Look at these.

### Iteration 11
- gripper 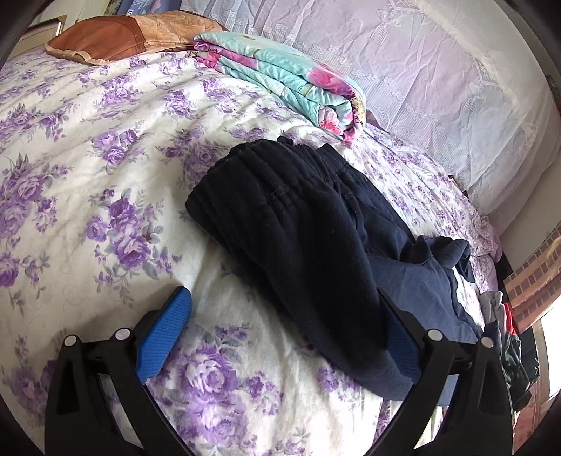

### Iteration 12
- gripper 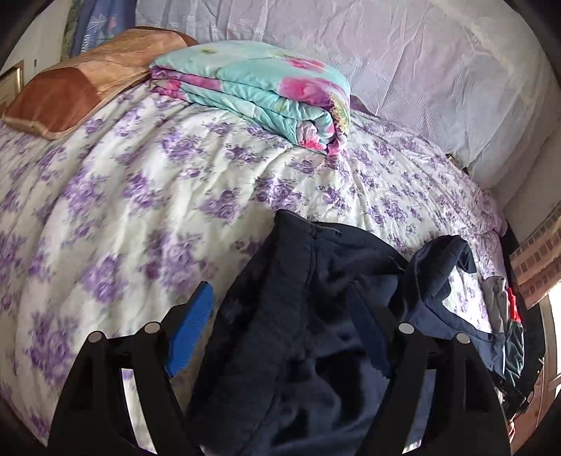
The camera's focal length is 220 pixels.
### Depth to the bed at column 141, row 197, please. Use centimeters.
19.5cm.

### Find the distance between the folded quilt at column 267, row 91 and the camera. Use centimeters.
33.7cm.

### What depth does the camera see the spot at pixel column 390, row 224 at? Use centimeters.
37.2cm.

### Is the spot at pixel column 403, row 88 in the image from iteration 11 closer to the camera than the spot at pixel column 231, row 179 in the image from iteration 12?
No.

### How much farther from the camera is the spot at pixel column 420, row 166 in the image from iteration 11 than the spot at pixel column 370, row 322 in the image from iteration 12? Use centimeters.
56.0cm.

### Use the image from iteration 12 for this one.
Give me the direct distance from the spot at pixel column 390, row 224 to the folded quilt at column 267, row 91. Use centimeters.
33.9cm.

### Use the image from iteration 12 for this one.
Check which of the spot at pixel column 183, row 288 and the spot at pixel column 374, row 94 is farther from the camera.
The spot at pixel column 374, row 94.

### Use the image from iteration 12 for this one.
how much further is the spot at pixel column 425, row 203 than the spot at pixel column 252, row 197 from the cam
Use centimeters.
26.5cm.

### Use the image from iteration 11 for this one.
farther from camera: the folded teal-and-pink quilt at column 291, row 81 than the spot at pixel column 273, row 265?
Yes.

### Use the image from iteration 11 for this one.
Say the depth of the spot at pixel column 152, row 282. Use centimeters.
9.1cm.

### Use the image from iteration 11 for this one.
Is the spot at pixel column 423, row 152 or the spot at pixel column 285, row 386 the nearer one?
The spot at pixel column 285, row 386.

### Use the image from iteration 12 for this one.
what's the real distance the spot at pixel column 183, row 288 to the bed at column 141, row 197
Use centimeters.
11.0cm.

